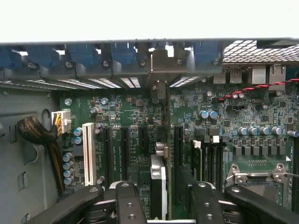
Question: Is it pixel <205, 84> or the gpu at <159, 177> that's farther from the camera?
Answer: Pixel <205, 84> is the more distant one.

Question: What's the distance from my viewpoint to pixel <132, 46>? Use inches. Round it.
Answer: Approximately 4 inches.

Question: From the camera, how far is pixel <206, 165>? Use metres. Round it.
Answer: Somewhere near 0.22 metres.

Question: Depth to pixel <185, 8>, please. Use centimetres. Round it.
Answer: I'd estimate 6 centimetres.

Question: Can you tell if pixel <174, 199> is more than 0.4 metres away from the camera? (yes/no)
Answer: no

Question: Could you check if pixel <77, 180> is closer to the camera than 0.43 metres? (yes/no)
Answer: yes

